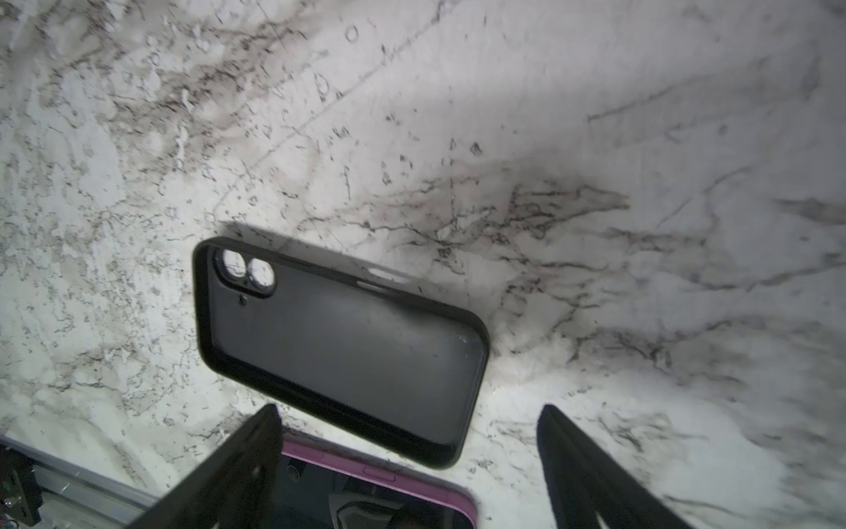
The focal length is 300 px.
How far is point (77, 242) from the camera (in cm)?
19.3
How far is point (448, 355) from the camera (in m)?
0.13
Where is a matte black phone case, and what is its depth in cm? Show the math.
Location: (359, 351)
Opposite edges: (196, 311), (476, 397)
Span in pixels = √((476 - 196)² + (397 - 311)²) = 293 px
Real span ≈ 15.2 cm
Depth = focal length · real span / span in pixels = 300 · 15.2 / 293 = 15.6 cm
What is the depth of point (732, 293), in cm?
9.9
